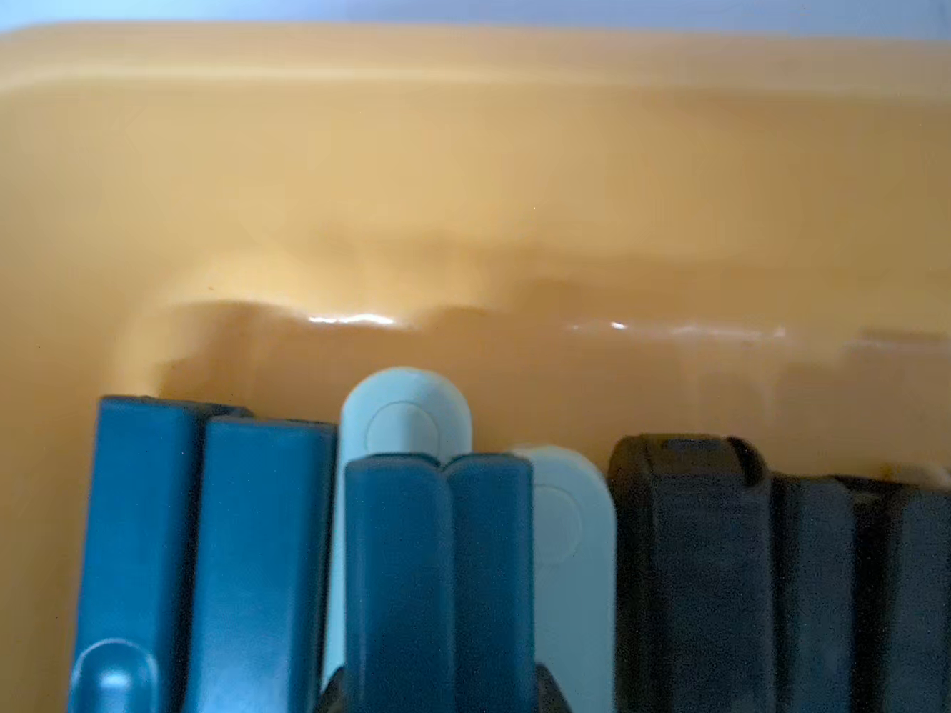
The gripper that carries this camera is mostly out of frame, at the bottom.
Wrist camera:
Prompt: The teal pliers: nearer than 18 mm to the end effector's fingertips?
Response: No

